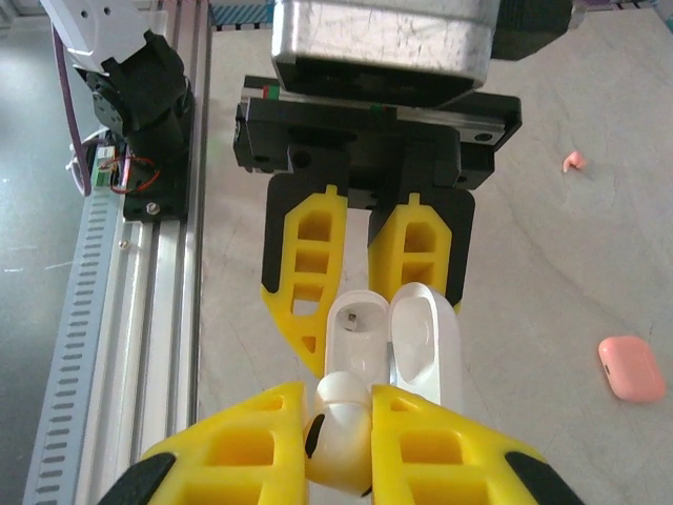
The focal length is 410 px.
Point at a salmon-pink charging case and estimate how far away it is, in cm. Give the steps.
Location: (631, 368)
Endpoints: (607, 378), (656, 361)
Apparent size = √((656 − 607)² + (378 − 361)²) = 52 px
Actual size ≈ 4.6 cm
Distance = focal length × actual size ÷ apparent size = 410 × 4.6 ÷ 52 = 36.3 cm
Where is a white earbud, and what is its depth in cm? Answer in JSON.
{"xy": [342, 431], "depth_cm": 7.6}
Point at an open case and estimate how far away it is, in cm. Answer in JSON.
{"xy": [358, 326], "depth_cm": 13.3}
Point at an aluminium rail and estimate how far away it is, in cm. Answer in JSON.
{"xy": [147, 316], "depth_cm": 41.2}
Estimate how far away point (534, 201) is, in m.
0.481
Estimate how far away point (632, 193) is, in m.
0.490
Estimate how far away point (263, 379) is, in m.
0.383
